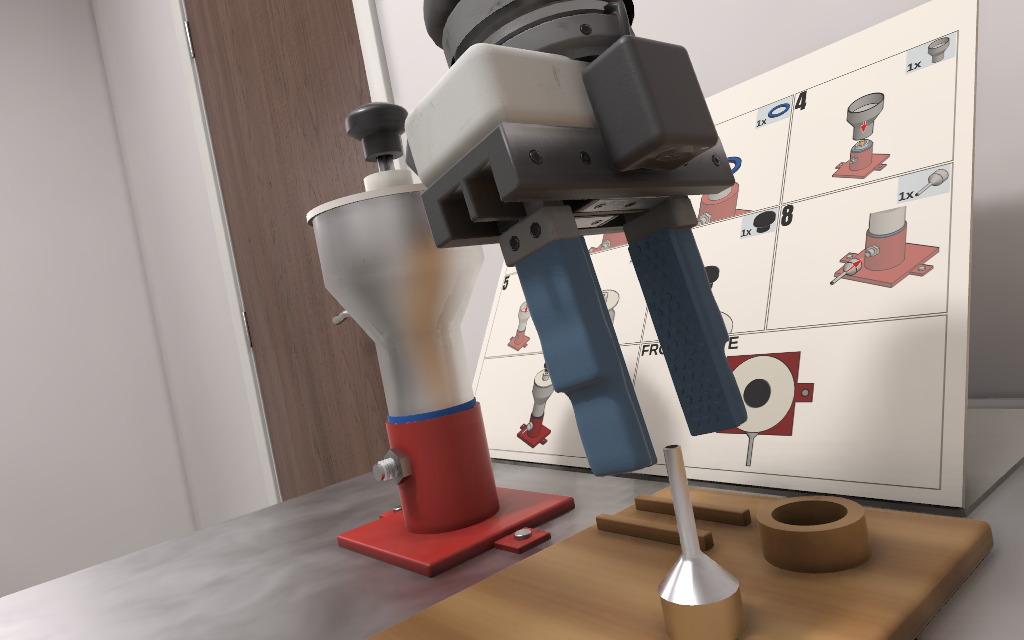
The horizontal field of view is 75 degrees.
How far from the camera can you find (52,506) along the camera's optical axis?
2.139 meters

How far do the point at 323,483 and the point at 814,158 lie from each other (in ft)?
4.305

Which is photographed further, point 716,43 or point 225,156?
point 225,156

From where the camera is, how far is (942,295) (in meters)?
0.338

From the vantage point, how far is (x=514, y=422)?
22.68 inches

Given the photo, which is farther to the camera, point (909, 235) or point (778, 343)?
point (778, 343)

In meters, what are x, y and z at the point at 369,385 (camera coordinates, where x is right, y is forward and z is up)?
(-0.267, 1.258, -0.123)

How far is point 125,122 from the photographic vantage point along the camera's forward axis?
89.58 inches

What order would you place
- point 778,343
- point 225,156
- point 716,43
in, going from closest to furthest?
point 778,343 < point 716,43 < point 225,156

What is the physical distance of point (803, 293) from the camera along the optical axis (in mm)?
401

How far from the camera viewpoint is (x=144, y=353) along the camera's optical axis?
2.352 metres

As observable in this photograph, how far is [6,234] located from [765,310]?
8.146 ft

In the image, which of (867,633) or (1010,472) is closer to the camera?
(867,633)

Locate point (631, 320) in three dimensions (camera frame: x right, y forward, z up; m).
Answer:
(0.091, 0.509, 0.000)

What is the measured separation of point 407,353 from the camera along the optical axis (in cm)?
39.5

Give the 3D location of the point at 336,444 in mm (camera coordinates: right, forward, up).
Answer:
(-369, 1409, -262)

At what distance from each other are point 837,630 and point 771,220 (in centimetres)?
28.9

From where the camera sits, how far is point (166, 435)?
7.773 ft

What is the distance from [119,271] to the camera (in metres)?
2.330

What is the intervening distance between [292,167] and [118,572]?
1031mm

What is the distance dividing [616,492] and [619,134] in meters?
0.287

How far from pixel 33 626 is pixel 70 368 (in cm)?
216.6

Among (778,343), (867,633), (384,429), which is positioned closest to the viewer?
(867,633)
